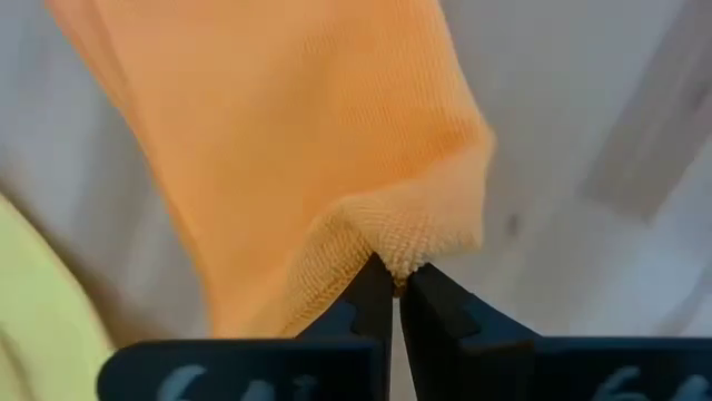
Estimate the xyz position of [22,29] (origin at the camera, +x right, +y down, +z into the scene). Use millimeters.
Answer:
(-156, -81, 166)

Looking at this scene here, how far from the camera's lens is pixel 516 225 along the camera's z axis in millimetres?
167

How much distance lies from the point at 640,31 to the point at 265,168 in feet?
0.558

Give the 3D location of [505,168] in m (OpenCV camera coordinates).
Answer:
(0.066, -0.016, 0.162)

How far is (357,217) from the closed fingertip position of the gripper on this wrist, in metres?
0.019

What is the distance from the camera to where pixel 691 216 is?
0.525 ft

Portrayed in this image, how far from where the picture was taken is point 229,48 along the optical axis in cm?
15.9

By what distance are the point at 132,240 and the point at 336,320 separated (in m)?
0.165

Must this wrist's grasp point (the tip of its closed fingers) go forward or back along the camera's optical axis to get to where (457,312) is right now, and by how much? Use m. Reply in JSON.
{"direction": "back", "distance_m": 0.043}

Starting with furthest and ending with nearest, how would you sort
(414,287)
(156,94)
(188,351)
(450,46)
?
1. (156,94)
2. (450,46)
3. (414,287)
4. (188,351)

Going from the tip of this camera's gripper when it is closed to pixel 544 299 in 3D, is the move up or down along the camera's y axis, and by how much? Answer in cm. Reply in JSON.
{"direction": "down", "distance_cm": 2.7}

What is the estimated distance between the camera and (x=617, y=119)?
0.504 feet

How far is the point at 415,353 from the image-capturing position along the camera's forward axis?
3.31 inches

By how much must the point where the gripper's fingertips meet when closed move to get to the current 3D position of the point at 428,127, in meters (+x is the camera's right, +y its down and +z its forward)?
(0.019, -0.051, 0.039)

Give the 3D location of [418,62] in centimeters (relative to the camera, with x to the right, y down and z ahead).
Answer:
(2.4, -5.7, 14.6)

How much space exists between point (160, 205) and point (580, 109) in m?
0.201

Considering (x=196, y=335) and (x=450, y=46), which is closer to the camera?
(x=450, y=46)

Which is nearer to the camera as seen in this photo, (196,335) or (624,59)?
(624,59)

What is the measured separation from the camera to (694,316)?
17.0 cm

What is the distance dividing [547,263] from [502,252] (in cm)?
2.2

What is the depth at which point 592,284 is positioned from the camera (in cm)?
17.0

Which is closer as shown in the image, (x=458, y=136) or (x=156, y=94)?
(x=458, y=136)

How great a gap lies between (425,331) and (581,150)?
129 mm

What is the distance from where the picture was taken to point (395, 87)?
0.491ft

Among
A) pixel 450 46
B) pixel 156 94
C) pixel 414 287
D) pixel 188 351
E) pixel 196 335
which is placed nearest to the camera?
pixel 188 351

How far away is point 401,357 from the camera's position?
0.611 feet

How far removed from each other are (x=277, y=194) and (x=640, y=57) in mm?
167
